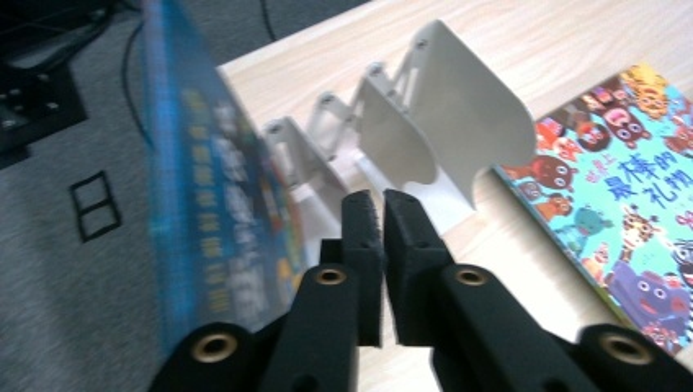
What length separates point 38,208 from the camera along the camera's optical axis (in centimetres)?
107.3

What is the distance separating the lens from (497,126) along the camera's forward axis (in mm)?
304

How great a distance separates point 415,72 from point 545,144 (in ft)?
0.602

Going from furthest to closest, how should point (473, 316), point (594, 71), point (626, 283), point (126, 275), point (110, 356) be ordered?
point (126, 275) → point (110, 356) → point (594, 71) → point (626, 283) → point (473, 316)

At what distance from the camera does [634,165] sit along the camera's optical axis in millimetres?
402

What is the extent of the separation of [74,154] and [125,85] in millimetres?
289

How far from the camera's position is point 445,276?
73mm

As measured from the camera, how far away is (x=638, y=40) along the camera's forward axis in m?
0.510

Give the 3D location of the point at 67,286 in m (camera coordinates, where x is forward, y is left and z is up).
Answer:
(0.993, 0.787, -0.256)

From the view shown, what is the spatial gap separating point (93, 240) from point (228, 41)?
82.4cm

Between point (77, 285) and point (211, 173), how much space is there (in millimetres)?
1131

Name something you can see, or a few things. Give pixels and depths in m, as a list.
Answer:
- white accordion book rack (442, 123): 0.380 m
- blue picture book (205, 204): 0.133 m
- colourful animal picture book (630, 188): 0.392 m

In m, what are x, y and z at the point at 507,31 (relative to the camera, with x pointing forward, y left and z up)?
(0.514, -0.235, 0.240)

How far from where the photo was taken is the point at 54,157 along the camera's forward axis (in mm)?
1133

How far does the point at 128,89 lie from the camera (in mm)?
1228

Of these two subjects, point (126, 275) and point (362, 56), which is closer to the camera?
point (362, 56)

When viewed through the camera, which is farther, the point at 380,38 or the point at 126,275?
the point at 126,275

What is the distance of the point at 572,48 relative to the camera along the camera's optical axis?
50.4 centimetres
